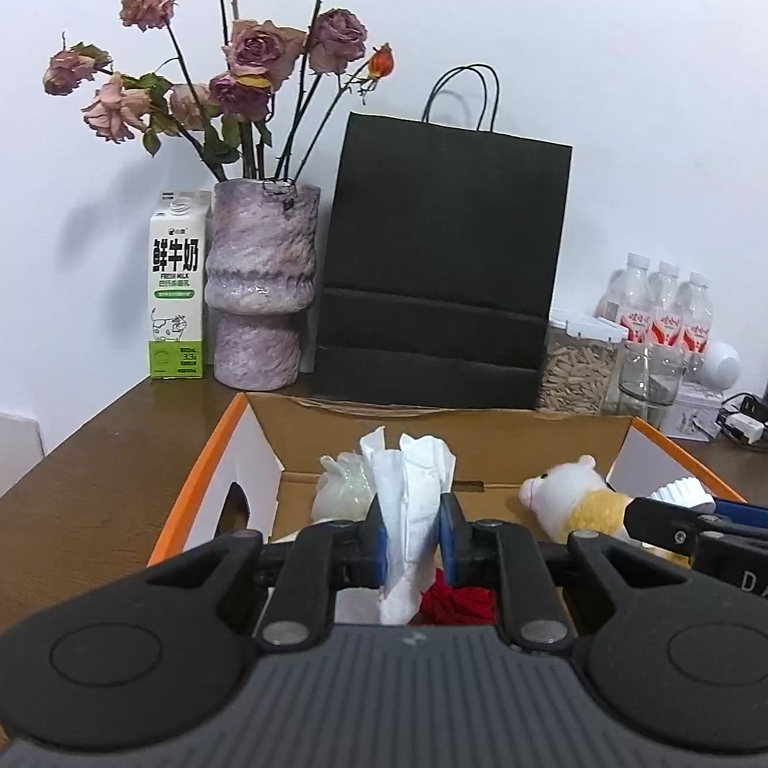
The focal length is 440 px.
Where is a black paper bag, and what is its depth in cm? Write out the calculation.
Position in the image: (438, 260)
Opposite edges: (324, 253), (554, 284)
Size in the image = sqrt((554 - 324)**2 + (284 - 253)**2) = 232 px
Physical size ~ 25.0 cm
Distance = focal length * physical size / size in the image = 440 * 25.0 / 232 = 47.4 cm
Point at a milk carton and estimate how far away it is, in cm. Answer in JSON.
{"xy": [176, 284], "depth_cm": 45.4}
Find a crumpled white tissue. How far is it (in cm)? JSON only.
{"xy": [409, 491], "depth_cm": 13.7}
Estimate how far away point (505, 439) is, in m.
0.34
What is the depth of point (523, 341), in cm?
48.2
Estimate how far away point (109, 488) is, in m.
0.27
